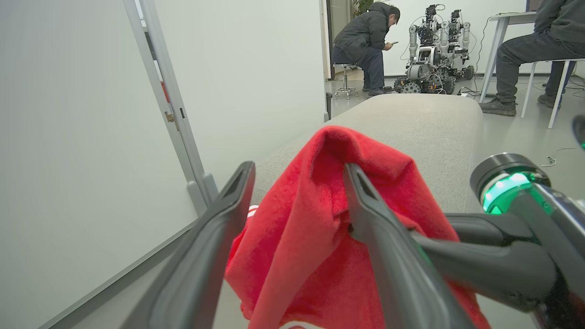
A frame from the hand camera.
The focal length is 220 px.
1. How much larger is the depth of the seat @ (425, 123) than that of the clothing @ (311, 238) in cm? A rough figure will do.
63
2. How much larger is the depth of point (512, 124) than that of point (507, 209) in cm? A rough figure will do.
134
3. How much larger is the depth of point (176, 229) than that of point (450, 138) in cm? A rough figure will do.
20
